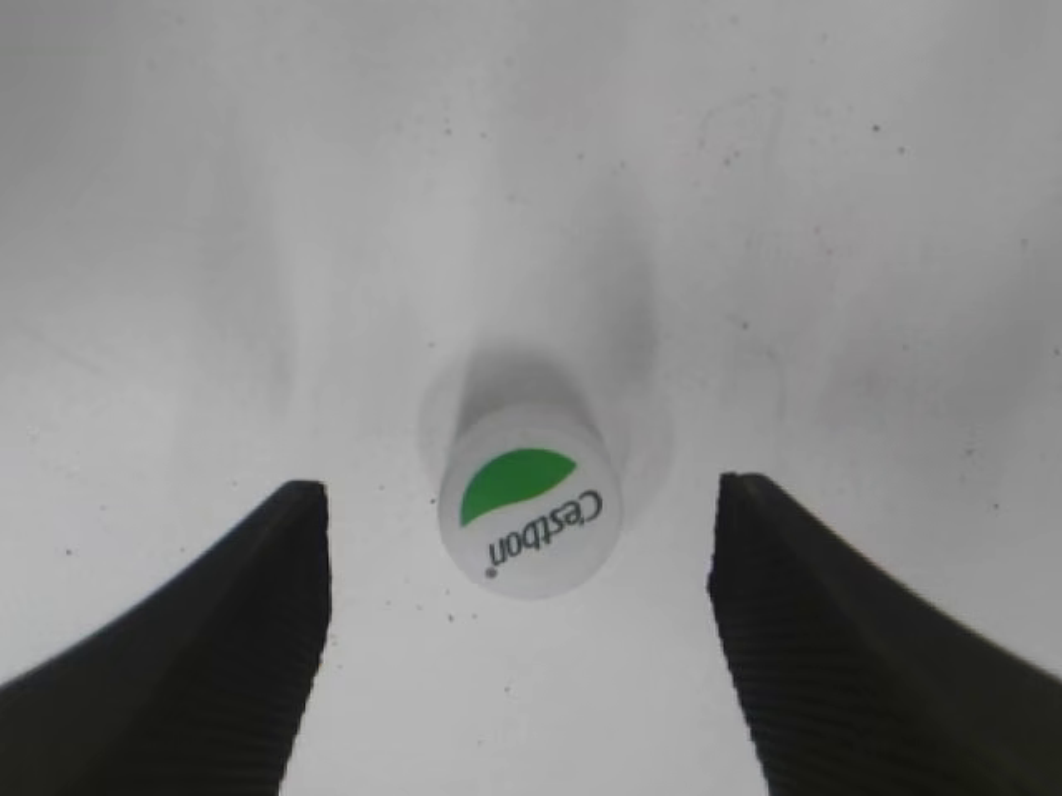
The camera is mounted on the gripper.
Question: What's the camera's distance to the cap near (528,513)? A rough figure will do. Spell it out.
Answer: Thirteen centimetres

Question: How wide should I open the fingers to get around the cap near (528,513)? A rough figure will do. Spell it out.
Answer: Three centimetres

